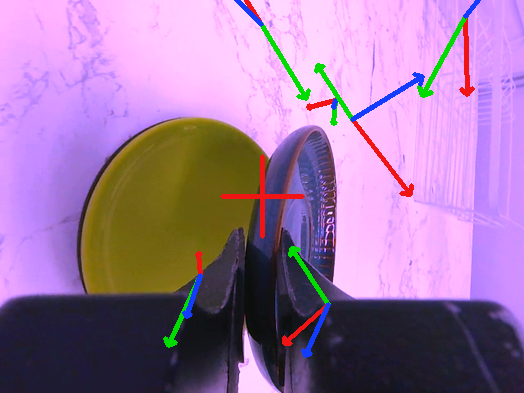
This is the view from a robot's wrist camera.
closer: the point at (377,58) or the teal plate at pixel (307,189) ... The teal plate at pixel (307,189).
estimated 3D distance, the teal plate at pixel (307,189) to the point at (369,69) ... 0.272 metres.
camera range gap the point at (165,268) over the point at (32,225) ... 0.035 metres.
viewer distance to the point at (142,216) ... 0.188 metres.
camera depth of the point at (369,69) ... 0.411 metres.
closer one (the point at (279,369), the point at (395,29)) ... The point at (279,369).
